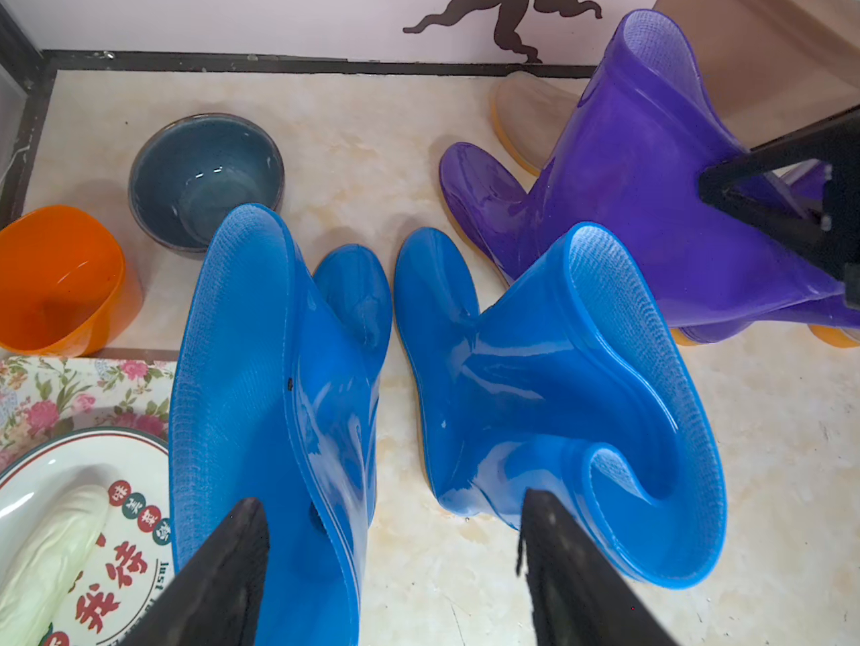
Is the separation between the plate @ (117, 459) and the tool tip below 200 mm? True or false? False.
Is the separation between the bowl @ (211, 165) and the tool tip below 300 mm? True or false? False.
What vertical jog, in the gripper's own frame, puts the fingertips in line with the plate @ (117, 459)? Down 214 mm.
